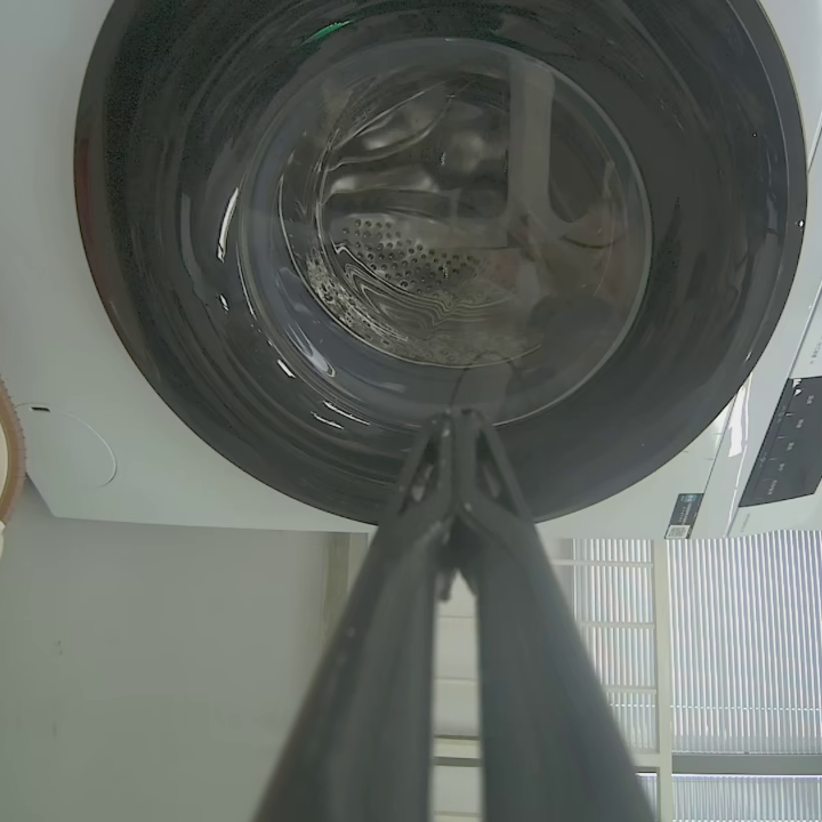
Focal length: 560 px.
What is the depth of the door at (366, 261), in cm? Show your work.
Actual size ≈ 50.3 cm
Edges: (88, 261), (797, 261)
Size in pixels = 797 - 88 = 709 px
Distance from the camera = focal length * actual size / size in pixels = 560 * 50.3 / 709 = 39.7 cm
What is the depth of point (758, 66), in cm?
32.3
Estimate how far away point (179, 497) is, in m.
0.60
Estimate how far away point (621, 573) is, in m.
2.02
